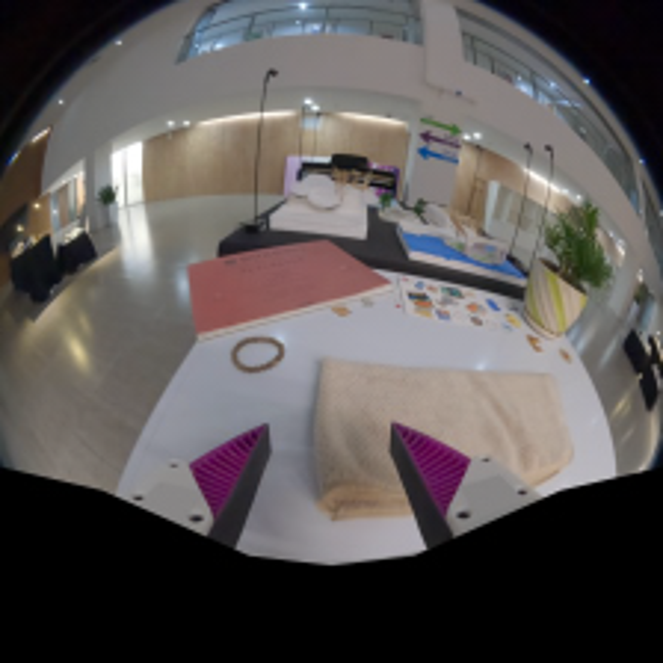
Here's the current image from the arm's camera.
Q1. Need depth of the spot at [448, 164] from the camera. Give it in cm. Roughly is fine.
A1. 267 cm.

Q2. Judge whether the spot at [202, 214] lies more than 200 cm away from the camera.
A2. Yes.

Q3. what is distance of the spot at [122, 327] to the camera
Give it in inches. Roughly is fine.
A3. 58 in.

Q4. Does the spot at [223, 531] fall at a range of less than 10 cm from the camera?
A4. Yes.

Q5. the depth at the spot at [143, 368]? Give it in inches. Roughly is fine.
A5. 48 in.

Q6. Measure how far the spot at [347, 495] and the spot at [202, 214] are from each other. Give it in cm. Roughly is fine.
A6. 482 cm.

